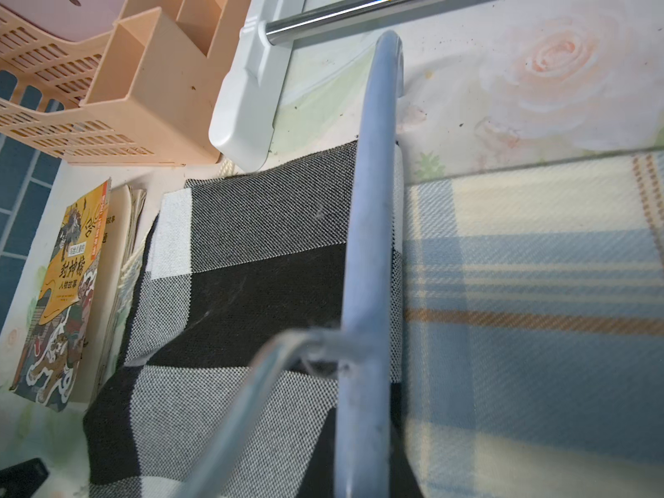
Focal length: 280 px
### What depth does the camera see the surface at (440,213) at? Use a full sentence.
From the lens, the surface at (440,213) is about 17.9 centimeters away.

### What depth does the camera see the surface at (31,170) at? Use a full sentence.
From the lens, the surface at (31,170) is about 52.6 centimeters away.

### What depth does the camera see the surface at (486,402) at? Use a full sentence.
From the lens, the surface at (486,402) is about 13.8 centimeters away.

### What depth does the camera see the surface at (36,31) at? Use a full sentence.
From the lens, the surface at (36,31) is about 32.2 centimeters away.

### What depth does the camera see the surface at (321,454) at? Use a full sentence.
From the lens, the surface at (321,454) is about 7.2 centimeters away.

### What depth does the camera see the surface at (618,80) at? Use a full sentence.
From the lens, the surface at (618,80) is about 16.8 centimeters away.

